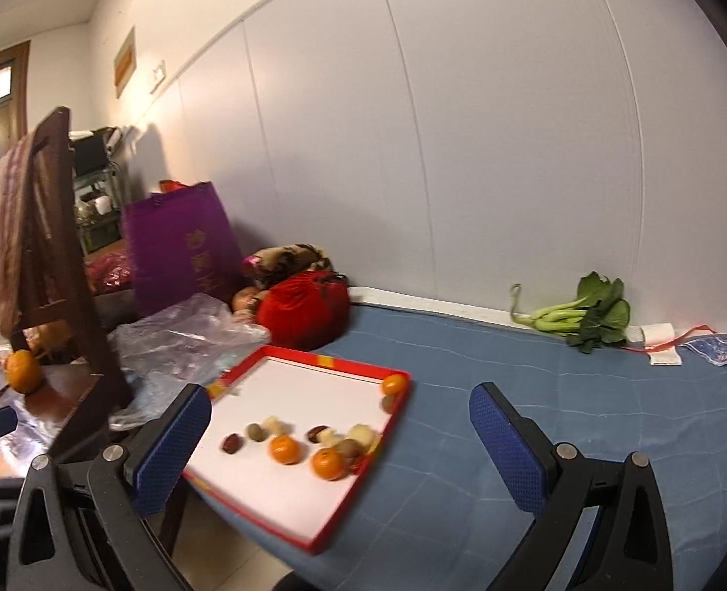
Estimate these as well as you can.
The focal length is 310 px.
[INFO] the blue quilted table cover near (580, 418) distance from viewpoint: 0.293 metres.
[INFO] d(the blue quilted table cover near (580, 418), point (514, 522)): 0.167 metres.
[INFO] point (431, 86)–point (363, 482) distance: 0.576 metres.
[INFO] range to point (227, 450): 0.310 metres.
[INFO] point (431, 86) z-depth: 0.426 metres.
[INFO] depth reading for point (328, 327): 0.527 metres.
[INFO] point (179, 207) depth: 0.512 metres.
